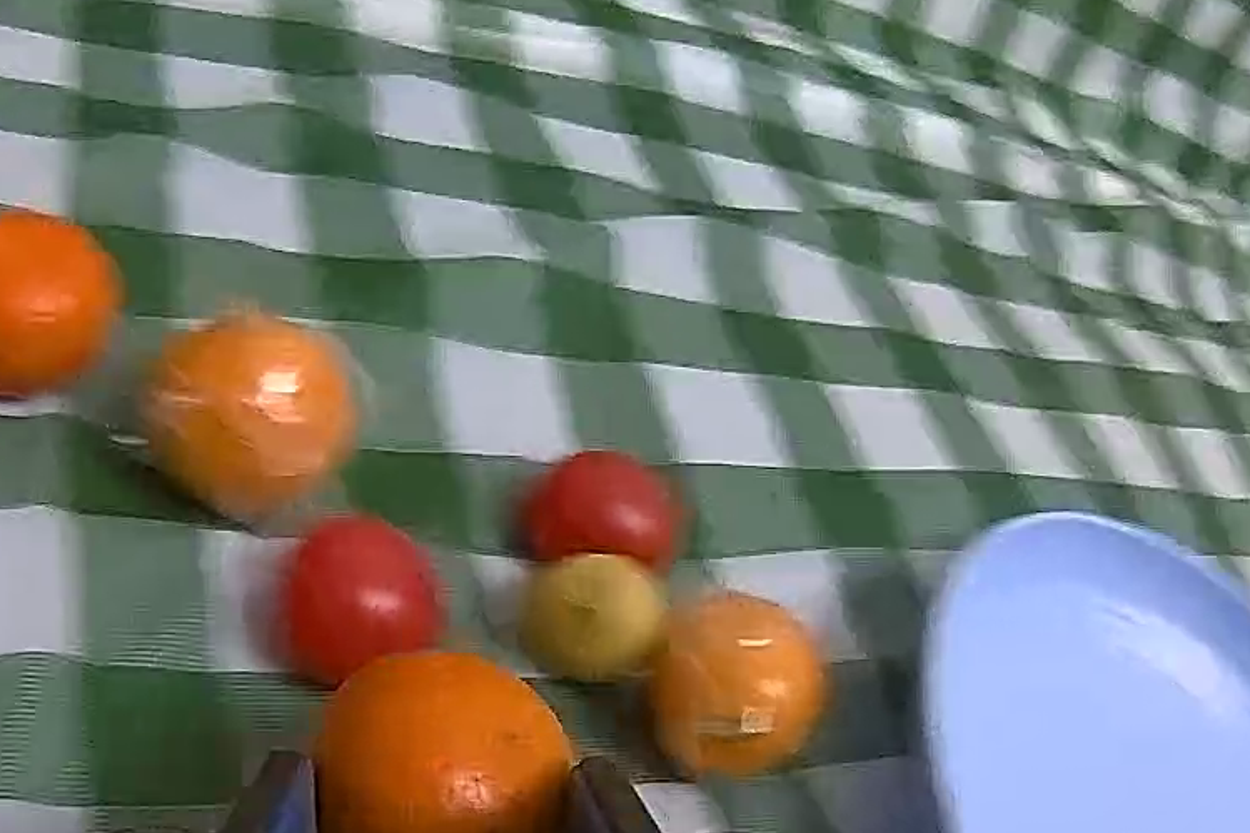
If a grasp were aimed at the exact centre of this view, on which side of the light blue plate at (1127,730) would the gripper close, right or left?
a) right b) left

b) left

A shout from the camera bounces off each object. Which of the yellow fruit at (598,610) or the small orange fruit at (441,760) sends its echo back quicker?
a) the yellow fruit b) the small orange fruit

b) the small orange fruit

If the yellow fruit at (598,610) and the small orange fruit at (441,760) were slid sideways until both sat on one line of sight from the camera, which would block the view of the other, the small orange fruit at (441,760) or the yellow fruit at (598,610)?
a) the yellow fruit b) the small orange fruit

b) the small orange fruit

